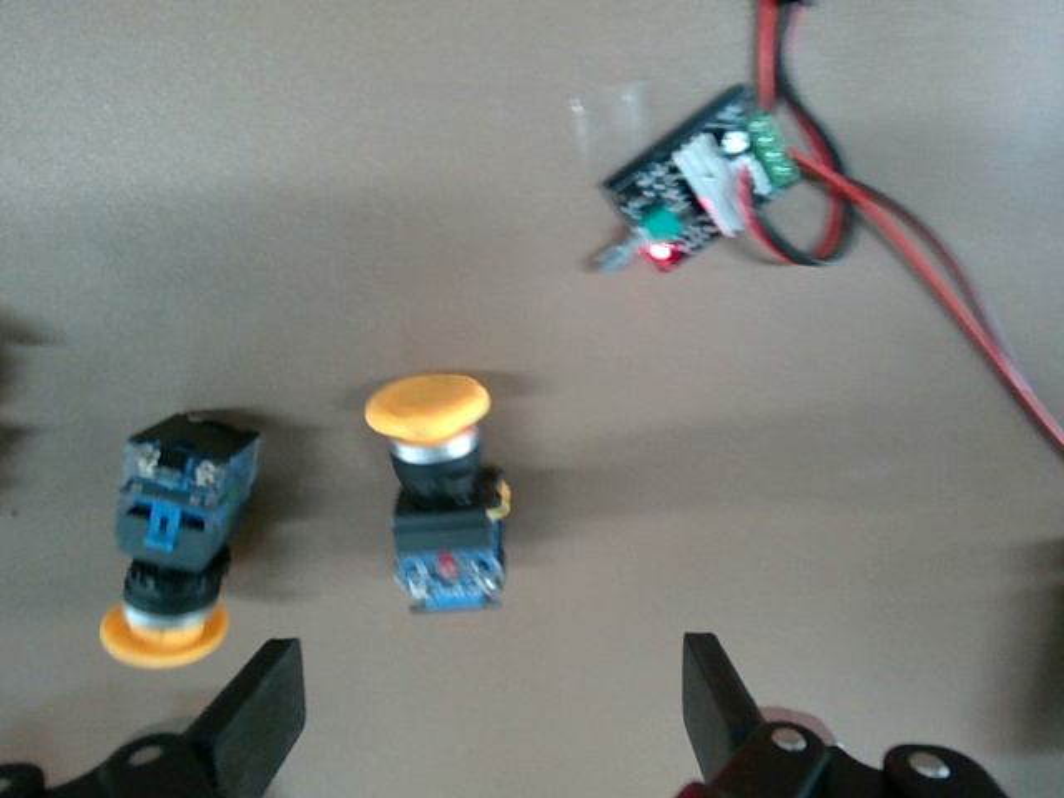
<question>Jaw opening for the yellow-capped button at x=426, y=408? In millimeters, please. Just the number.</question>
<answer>38</answer>
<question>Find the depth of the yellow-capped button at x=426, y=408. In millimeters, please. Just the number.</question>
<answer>202</answer>
